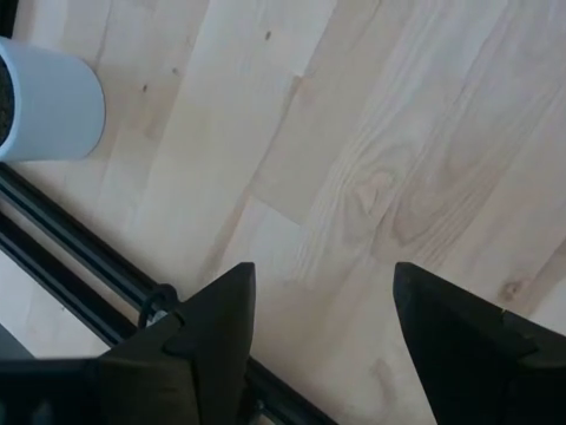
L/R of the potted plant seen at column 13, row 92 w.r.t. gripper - Left
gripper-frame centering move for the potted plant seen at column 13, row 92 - Left by 21.6 cm, then up by 4.6 cm
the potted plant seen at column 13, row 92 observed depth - 27.6 cm
